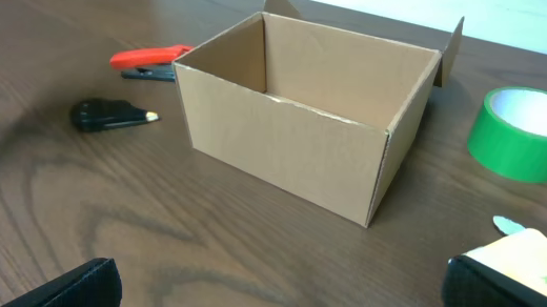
Explaining to a person looking back at the camera: is the green roll on their right or left relative to the red stapler? Format: JSON
=> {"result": "left"}
If a gripper meant to grasp the leftmost of the red stapler or the green roll in the image slipped onto the other one, which did it end up grasping? Format: JSON
=> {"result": "the green roll"}
Would a stick that only spans the distance from the camera to the red stapler be long enough to touch the green roll from the camera? Format: JSON
=> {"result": "yes"}
If a sensor reports each object's distance from the lens in meters, which reading would be higher, the green roll or the red stapler? Format: JSON
=> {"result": "the red stapler"}
